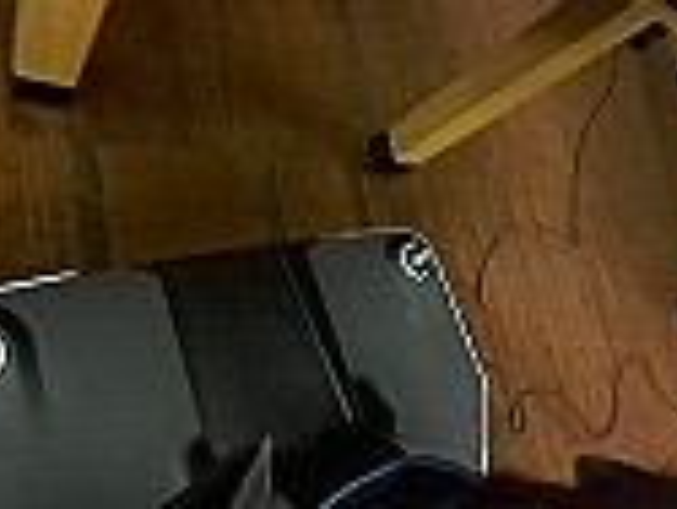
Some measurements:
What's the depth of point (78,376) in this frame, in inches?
around 17.8 in
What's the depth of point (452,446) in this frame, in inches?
around 25.7 in
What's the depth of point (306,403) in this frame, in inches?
around 23.0 in
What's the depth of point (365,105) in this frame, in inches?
around 46.7 in
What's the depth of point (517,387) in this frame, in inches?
around 49.7 in
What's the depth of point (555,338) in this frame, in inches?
around 55.8 in
